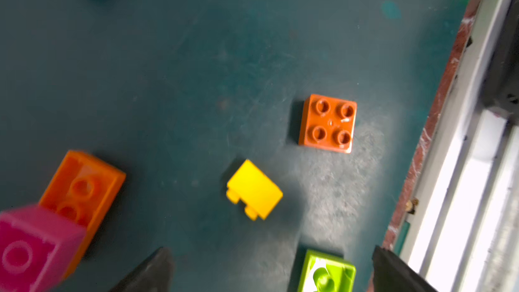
[request] Please say distance from gripper finger tip until the magenta brick at (31, 243). Use millimeters.
[reply] 122
[request] how far the orange square brick at (329, 114) from gripper fingers
Use millimeters.
[reply] 85
